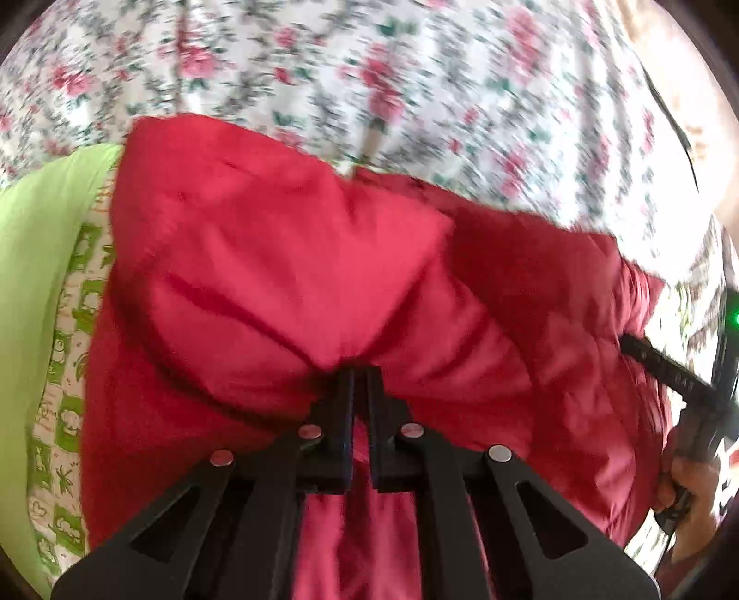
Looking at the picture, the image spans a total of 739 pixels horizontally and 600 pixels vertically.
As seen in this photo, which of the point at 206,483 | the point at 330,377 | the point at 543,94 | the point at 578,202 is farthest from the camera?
the point at 578,202

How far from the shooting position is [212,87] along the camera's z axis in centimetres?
14.9

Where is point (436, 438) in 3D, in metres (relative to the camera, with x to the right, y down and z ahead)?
(0.023, 0.038, 0.071)

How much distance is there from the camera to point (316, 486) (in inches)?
2.51

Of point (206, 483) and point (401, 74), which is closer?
point (206, 483)

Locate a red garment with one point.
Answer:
(287,259)

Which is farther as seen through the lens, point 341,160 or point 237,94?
point 341,160

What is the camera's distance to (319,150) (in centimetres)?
20.8

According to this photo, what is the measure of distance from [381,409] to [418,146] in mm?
204

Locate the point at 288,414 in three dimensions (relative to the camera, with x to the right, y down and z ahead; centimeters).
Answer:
(-2.6, 4.4, 10.2)

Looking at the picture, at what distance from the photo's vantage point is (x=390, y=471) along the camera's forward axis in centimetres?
6.5

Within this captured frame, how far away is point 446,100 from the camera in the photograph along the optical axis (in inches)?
6.53

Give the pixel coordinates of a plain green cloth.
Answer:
(33,259)

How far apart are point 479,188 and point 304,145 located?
16.4 cm

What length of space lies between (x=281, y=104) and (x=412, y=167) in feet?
0.395

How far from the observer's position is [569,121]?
0.520 feet

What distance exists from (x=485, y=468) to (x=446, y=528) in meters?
0.025

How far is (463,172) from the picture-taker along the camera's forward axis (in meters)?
0.224
